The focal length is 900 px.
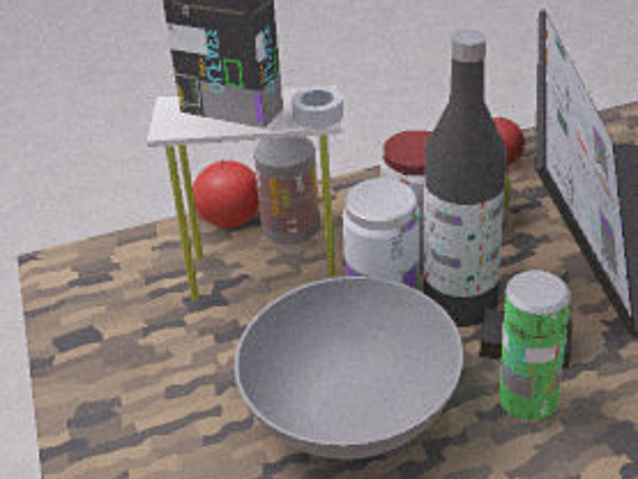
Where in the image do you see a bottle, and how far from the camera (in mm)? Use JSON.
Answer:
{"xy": [464, 192], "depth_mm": 804}

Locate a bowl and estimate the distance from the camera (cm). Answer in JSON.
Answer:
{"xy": [348, 365], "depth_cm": 87.2}

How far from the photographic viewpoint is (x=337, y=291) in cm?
88.0

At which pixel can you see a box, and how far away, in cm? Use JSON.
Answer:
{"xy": [222, 21], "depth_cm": 78.8}

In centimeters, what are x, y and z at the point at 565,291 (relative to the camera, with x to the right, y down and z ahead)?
(20.4, 4.3, 73.8)

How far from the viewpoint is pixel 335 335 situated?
0.883 meters

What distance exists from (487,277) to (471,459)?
17.6 cm

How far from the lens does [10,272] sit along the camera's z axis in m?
2.121

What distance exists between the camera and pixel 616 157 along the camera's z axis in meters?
1.100

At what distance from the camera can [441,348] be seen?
0.832 meters

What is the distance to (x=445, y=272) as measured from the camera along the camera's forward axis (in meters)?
0.870

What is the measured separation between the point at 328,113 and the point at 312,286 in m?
0.166

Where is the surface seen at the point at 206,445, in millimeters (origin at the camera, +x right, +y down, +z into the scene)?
(-95, 175, 819)

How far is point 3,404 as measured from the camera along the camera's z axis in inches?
71.46

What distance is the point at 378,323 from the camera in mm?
880

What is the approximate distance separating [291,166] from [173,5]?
0.232 m
